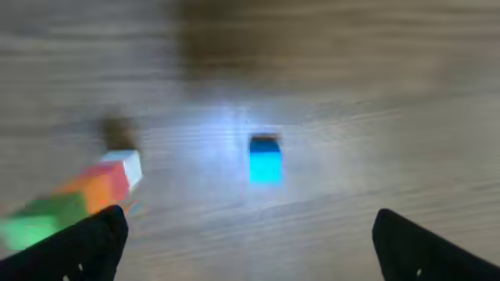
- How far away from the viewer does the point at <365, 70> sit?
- Depth: 21.1 centimeters.
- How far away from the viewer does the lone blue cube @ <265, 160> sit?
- Depth: 20.5 centimeters.
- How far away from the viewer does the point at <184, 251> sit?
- Depth: 26.5 centimeters.
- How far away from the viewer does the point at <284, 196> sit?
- Depth: 24.6 centimeters.
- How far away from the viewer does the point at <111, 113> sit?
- Depth: 22.1 centimeters.
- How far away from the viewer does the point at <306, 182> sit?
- Depth: 24.1 centimeters.
